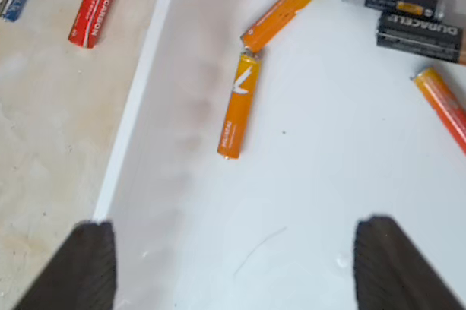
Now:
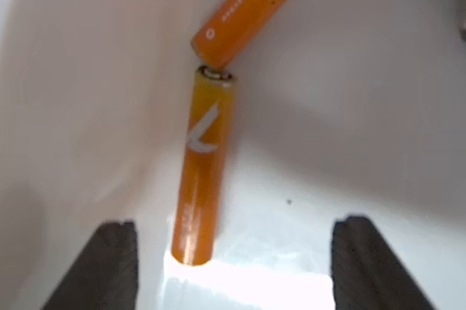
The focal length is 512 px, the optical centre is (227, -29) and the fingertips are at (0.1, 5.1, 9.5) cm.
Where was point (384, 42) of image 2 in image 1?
[339, 44]
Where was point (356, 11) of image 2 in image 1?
[326, 27]
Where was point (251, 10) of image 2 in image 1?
[272, 22]
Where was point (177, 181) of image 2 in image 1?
[225, 109]
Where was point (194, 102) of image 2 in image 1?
[238, 68]
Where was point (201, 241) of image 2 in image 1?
[235, 143]
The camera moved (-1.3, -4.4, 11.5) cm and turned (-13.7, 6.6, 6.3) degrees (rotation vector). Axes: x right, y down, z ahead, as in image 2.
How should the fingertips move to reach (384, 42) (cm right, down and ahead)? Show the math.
Match in image 1: (339, 44)
Lens distortion: small
Corrected for the turn = (339, 44) rotated by (13.7, -6.6, -6.3) degrees = (279, -88)
Shift in y = -88 - 42 = -130 px
Pixels from centre = -88 - (-29) = -59 px
Depth = (focal length * move down - pixels from centre * move ahead) / shift = (512 * (-4.4) - (-59) * 11.5) / (-130) = (-2252.8 - (-678.5)) / (-130) = -1574.3 / (-130) = 12.1 cm
Right of the camera = (x - centre x) * depth / focal length = (384 - 227) * 12.1 / 512 = 3.7 cm
Down from the camera = (y - centre y) * depth / focal length = (42 - (-29)) * 12.1 / 512 = 1.7 cm
From the fingertips = (right, down, depth) - fingertips = (3.7, 1.7, 12.1) - (0.1, 5.1, 9.5) = (3.6, -3.4, 2.6) cm
Would the fingertips close on that exact spot? no
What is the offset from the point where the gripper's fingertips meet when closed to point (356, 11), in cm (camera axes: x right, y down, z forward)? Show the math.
Match in image 1: (326, 27)
Lens distortion: small
Corrected for the turn = (326, 27) rotated by (13.7, -6.6, -6.3) degrees = (265, -104)
Shift in y = -104 - 11 = -115 px
Pixels from centre = -104 - (-29) = -75 px
Depth = (focal length * move down - pixels from centre * move ahead) / shift = (512 * (-4.4) - (-75) * 11.5) / (-115) = (-2252.8 - (-862.5)) / (-115) = -1390.3 / (-115) = 12.1 cm
Right of the camera = (x - centre x) * depth / focal length = (356 - 227) * 12.1 / 512 = 3.0 cm
Down from the camera = (y - centre y) * depth / focal length = (11 - (-29)) * 12.1 / 512 = 0.9 cm
From the fingertips = (right, down, depth) - fingertips = (3.0, 0.9, 12.1) - (0.1, 5.1, 9.5) = (2.9, -4.2, 2.6) cm
Would the fingertips close on that exact spot? no
